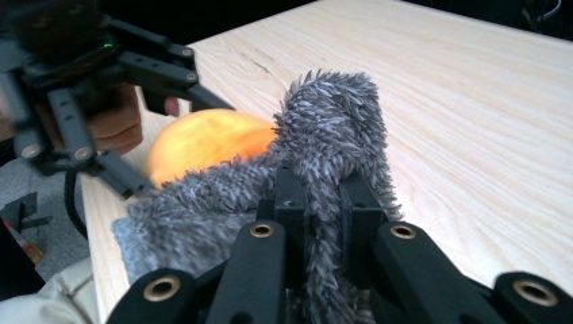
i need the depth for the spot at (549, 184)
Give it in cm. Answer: The distance between the camera and the spot at (549, 184) comes out to 23.4 cm.
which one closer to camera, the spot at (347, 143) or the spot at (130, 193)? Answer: Between the spot at (130, 193) and the spot at (347, 143), the nearer to the camera turns out to be the spot at (347, 143).
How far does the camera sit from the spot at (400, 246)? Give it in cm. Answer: Along the camera's viewing axis, the spot at (400, 246) is 6.3 cm out.
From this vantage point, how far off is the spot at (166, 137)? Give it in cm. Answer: The spot at (166, 137) sits 15.6 cm from the camera.
